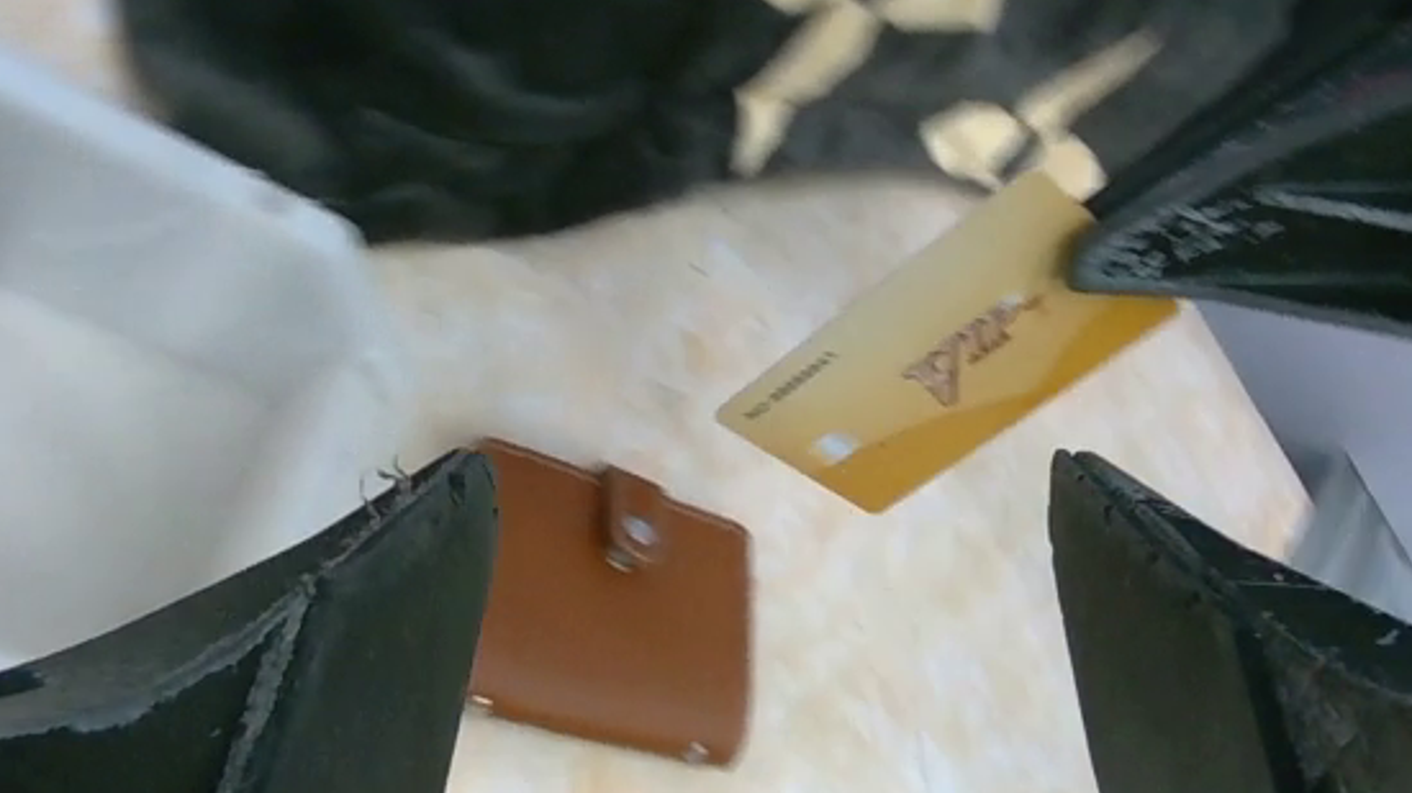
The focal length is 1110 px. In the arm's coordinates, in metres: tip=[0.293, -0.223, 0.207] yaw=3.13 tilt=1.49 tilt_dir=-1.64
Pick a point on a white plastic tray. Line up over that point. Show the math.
White plastic tray: at (134, 440)
Spot straight below the gripper: (309, 757)
Error right in the picture ~ -0.063 m
Error up in the picture ~ 0.067 m
Picture right, in the arm's axes = (cos(yaw), sin(yaw)) = (cos(3.13), sin(3.13)) = (-1.000, 0.012)
Picture up, in the arm's axes = (-sin(yaw), cos(yaw)) = (-0.012, -1.000)
Move = error right * picture right + error up * picture up = -0.063 * (-1.000, 0.012) + 0.067 * (-0.012, -1.000) = (0.062, -0.068) m
Target = tip + move = (0.293, -0.223) + (0.062, -0.068) = (0.355, -0.291) m
Length of the move = sqrt(0.062**2 + (-0.068)**2) = 0.092 m
Already lined up (within 0.02 m)? 0.092 >= 0.02, so no
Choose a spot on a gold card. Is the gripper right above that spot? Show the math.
Gold card: at (971, 337)
Spot straight below the gripper: (309, 757)
Error right in the picture ~ 0.064 m
Error up in the picture ~ 0.058 m
Picture right, in the arm's axes = (cos(yaw), sin(yaw)) = (cos(3.13), sin(3.13)) = (-1.000, 0.012)
Picture up, in the arm's axes = (-sin(yaw), cos(yaw)) = (-0.012, -1.000)
Move = error right * picture right + error up * picture up = 0.064 * (-1.000, 0.012) + 0.058 * (-0.012, -1.000) = (-0.065, -0.057) m
Target = tip + move = (0.293, -0.223) + (-0.065, -0.057) = (0.228, -0.280) m
Length of the move = sqrt((-0.065)**2 + (-0.057)**2) = 0.086 m
Lined up (within 0.02 m)? 0.086 >= 0.02, so no
